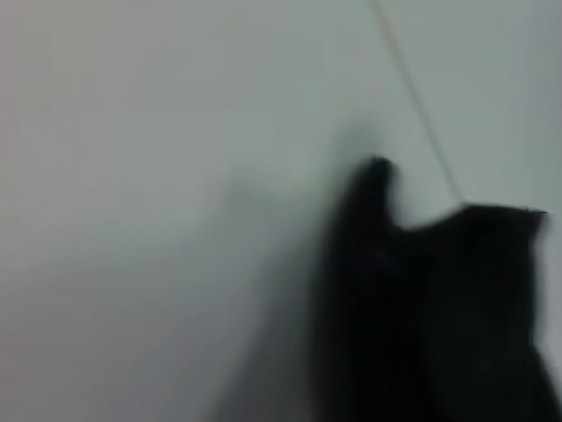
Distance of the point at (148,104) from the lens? 0.227 metres
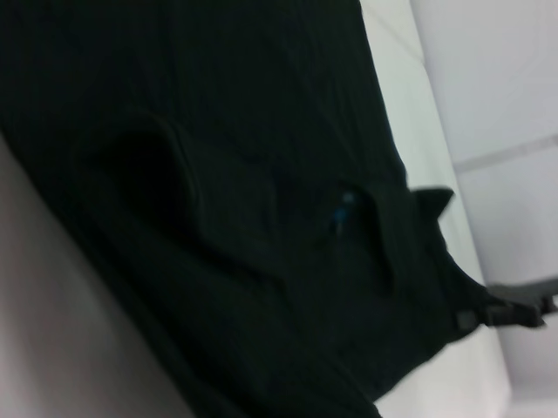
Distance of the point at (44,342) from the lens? 0.177 metres
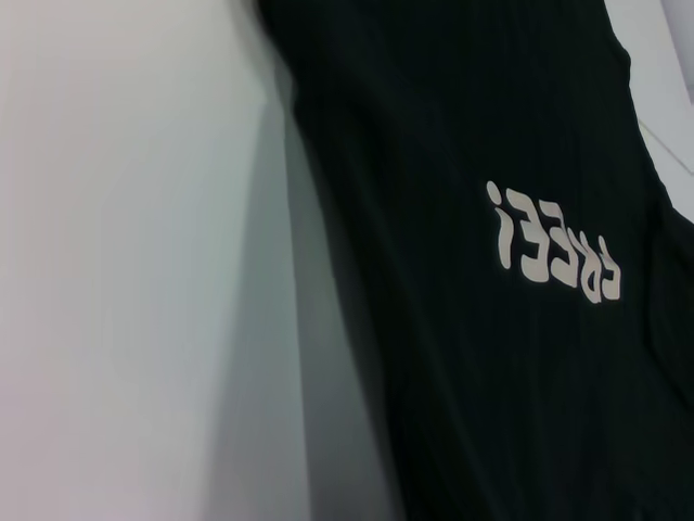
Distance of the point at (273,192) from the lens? 0.219 metres
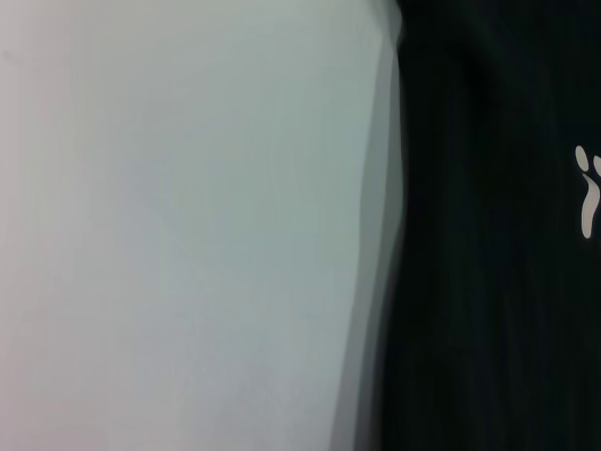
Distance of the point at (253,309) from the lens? 0.179 metres
